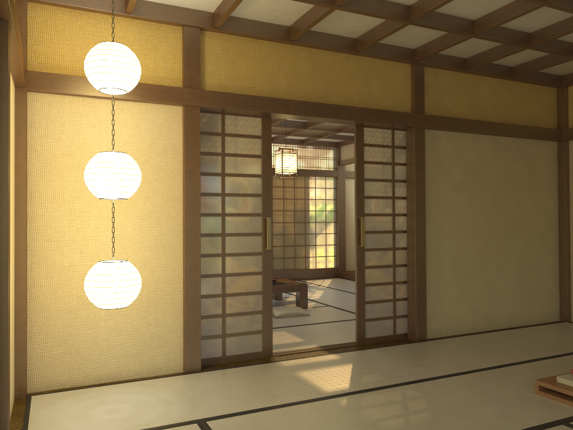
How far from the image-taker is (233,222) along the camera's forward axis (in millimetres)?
4494

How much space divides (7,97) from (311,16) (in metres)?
2.59

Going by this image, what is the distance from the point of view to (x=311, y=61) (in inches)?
186

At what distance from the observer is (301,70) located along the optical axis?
467cm

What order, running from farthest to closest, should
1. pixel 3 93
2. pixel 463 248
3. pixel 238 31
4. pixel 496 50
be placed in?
pixel 463 248 → pixel 496 50 → pixel 238 31 → pixel 3 93

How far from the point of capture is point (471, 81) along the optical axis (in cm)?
559

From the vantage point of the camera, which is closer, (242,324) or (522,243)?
(242,324)

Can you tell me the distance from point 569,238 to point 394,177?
8.48ft

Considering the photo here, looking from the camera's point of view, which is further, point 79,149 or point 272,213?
point 272,213

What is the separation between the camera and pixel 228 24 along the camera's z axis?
14.1ft

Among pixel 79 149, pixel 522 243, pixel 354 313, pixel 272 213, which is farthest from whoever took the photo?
pixel 272 213

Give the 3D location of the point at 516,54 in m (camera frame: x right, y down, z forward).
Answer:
(2.48, -1.73, 5.35)

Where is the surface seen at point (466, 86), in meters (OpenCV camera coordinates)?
(2.02, -1.44, 5.56)

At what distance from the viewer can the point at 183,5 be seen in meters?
4.10

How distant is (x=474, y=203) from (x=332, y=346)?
2.29m

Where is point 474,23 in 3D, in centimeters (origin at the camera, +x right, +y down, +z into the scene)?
(167, -171, 443)

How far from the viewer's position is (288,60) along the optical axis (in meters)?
4.61

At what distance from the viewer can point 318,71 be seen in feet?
15.6

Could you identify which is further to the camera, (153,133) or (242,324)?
(242,324)

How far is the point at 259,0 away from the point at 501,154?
3.41m

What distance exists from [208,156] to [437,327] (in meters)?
3.02

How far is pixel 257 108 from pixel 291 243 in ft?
20.8

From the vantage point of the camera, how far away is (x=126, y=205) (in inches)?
156
